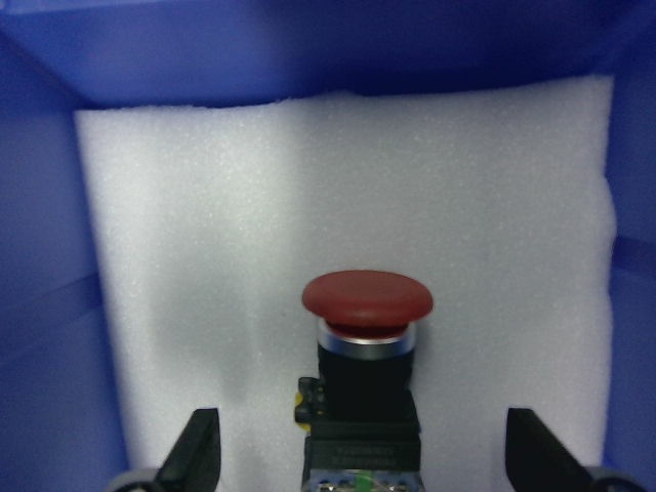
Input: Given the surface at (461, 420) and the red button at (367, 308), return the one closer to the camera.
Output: Closer: the red button at (367, 308)
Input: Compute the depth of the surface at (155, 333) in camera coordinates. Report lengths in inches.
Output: It's about 6.5 in away.
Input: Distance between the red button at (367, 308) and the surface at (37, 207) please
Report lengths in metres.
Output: Close to 0.095 m.
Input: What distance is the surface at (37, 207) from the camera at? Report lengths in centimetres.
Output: I'd say 13.2 cm.
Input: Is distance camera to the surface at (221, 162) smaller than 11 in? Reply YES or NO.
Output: YES
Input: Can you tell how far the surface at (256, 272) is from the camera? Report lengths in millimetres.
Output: Close to 161 mm.
